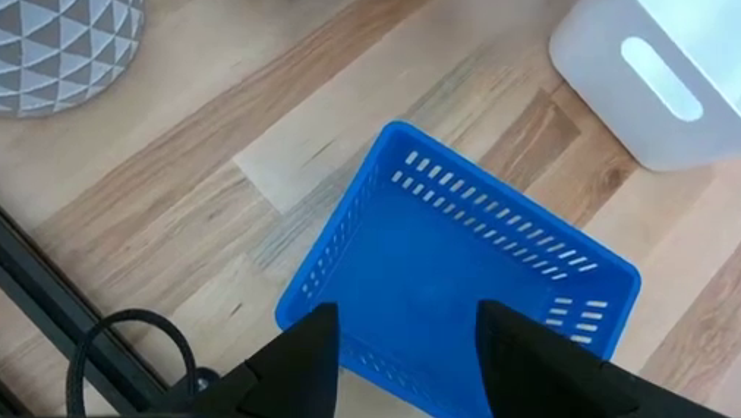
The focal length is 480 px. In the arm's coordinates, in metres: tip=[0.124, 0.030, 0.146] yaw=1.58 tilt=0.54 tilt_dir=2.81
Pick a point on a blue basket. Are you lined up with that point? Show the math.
Blue basket: pixel (454, 286)
Where the gripper would land: (326, 318)
Error right in the image: about 0.075 m
Error up in the image: about 0.018 m
Image right, in the arm's axes = (cos(yaw), sin(yaw)) = (cos(1.58), sin(1.58)) = (-0.009, 1.000)
Image up, in the arm's axes = (-sin(yaw), cos(yaw)) = (-1.000, -0.009)
Move = error right * image right + error up * image up = 0.075 * (-0.009, 1.000) + 0.018 * (-1.000, -0.009) = (-0.019, 0.075) m
Goal = tip + move = (0.124, 0.030) + (-0.019, 0.075) = (0.105, 0.105) m
Length of the move = sqrt((-0.019)^2 + 0.075^2) = 0.077 m
Lined up (within 0.02 m)? 0.077 >= 0.02, so no
